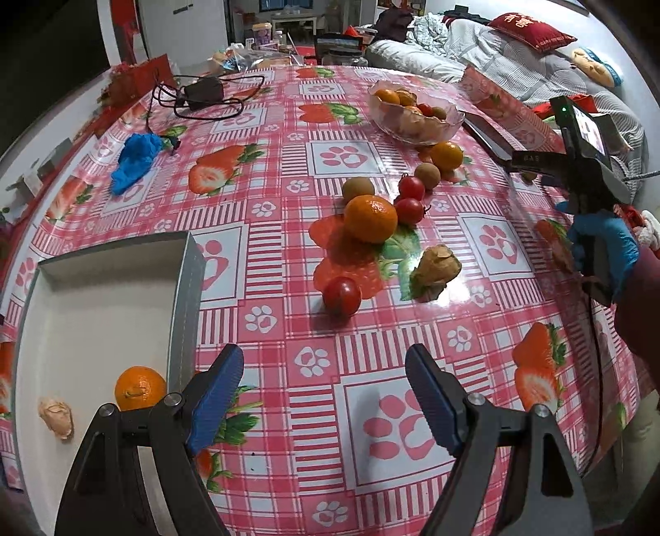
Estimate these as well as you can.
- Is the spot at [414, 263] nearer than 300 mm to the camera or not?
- Yes.
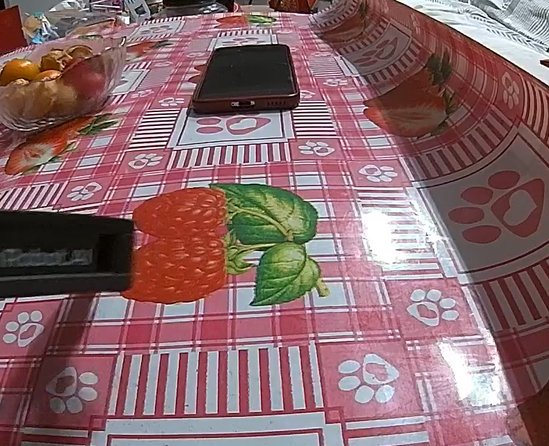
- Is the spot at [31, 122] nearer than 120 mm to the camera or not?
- No.
